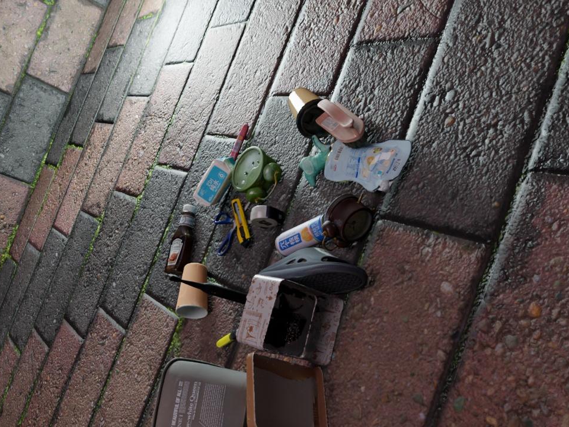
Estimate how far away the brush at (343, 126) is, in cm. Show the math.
Opposite edges: (317, 105), (365, 140)
Physical size across the line of sight ≈ 12.1 cm
Size in pixels = sqrt((365 - 317)^2 + (140 - 105)^2) = 59 px
Focal length ≈ 540 px
Depth = focal length * physical size / size in pixels = 540 * 12.1 / 59 = 110.7 cm
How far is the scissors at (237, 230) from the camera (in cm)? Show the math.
Opposite edges: (239, 198), (219, 255)
Physical size across the line of sight ≈ 15.1 cm
Size in pixels = sqrt((239 - 219)^2 + (255 - 198)^2) = 60 px
Depth = focal length * physical size / size in pixels = 540 * 15.1 / 60 = 135.9 cm
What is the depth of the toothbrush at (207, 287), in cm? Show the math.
Opposite edges: (168, 276), (246, 298)
Physical size across the line of sight ≈ 17.3 cm
Size in pixels = sqrt((246 - 168)^2 + (298 - 276)^2) = 81 px
Depth = focal length * physical size / size in pixels = 540 * 17.3 / 81 = 115.3 cm
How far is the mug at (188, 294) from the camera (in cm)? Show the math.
Opposite edges: (191, 262), (191, 319)
Physical size across the line of sight ≈ 14.0 cm
Size in pixels = 319 - 262 = 57 px
Depth = focal length * physical size / size in pixels = 540 * 14.0 / 57 = 132.6 cm
